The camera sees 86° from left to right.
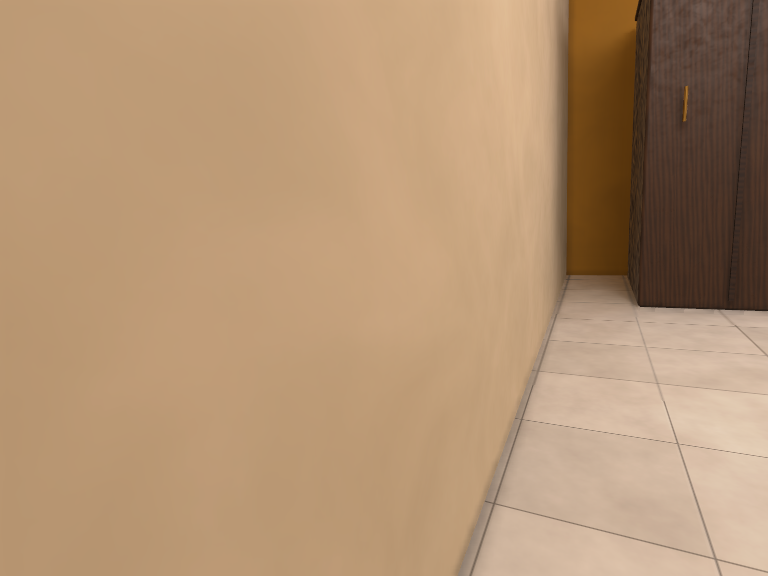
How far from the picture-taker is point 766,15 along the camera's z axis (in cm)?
175.1

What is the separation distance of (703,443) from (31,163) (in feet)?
4.242

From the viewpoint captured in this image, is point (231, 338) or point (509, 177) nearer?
point (231, 338)

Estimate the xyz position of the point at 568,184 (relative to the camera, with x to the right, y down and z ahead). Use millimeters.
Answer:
(1370, -768, 3076)

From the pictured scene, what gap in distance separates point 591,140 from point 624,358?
2.028 meters

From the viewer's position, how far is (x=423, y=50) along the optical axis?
0.510 meters

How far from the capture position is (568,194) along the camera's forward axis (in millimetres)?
3090

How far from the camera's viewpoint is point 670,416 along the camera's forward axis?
3.664 feet

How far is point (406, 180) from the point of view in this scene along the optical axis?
18.56 inches

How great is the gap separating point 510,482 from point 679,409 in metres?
0.602

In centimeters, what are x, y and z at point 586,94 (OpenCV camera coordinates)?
(142.4, -136.1, 291.4)

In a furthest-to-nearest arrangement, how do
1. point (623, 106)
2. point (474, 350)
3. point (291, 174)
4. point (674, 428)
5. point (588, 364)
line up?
point (623, 106) > point (588, 364) > point (674, 428) > point (474, 350) > point (291, 174)

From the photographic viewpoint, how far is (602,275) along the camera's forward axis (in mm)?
3092

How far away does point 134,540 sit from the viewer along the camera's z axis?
0.646 feet

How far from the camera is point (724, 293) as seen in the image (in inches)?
78.91

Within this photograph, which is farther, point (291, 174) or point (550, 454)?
point (550, 454)

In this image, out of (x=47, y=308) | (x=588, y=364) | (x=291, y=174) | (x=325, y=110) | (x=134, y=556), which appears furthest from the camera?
(x=588, y=364)

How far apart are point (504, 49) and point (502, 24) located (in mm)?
50

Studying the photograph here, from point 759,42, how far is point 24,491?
2.637m

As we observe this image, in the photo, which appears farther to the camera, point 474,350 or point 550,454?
point 550,454

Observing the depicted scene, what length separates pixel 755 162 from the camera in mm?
1859

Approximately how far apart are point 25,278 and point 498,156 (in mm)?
894

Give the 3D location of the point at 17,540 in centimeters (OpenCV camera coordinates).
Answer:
(-13.9, 9.5, 15.7)
